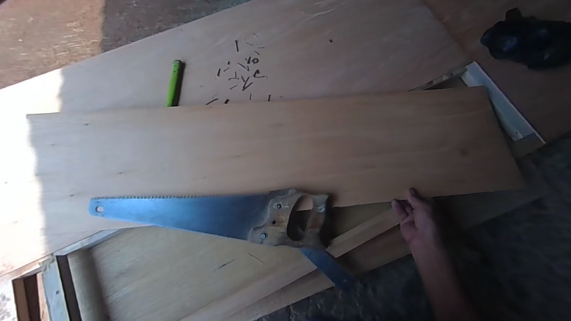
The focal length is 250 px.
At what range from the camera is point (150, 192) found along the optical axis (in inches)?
22.46

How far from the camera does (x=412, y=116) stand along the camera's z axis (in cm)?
59.7

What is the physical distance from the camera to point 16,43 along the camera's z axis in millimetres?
795

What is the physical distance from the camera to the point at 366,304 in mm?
575

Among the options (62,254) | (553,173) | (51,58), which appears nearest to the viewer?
(62,254)

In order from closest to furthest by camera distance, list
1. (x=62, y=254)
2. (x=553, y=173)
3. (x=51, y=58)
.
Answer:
1. (x=62, y=254)
2. (x=553, y=173)
3. (x=51, y=58)

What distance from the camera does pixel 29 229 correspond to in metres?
0.55

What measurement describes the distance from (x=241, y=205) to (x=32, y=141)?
1.634 ft

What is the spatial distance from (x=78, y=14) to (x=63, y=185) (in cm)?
64.7

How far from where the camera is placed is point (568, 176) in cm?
66.5

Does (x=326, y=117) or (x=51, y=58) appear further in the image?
(x=51, y=58)

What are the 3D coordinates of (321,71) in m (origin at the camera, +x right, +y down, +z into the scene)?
(0.100, -0.244, 0.682)

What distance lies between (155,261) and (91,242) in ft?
0.47

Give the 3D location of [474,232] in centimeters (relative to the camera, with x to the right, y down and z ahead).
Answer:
(47.7, 18.1, 62.4)

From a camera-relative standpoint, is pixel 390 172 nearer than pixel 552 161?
Yes

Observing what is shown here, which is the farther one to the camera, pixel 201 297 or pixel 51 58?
pixel 51 58

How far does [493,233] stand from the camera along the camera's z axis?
0.63 meters

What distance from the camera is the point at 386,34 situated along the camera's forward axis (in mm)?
707

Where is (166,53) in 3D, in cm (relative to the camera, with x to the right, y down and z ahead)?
(-32.7, -29.3, 68.3)

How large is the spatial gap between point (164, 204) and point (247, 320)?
307 mm

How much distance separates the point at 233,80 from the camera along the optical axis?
0.66 m

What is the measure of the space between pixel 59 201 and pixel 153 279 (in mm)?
270

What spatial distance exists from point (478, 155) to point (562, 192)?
0.29m
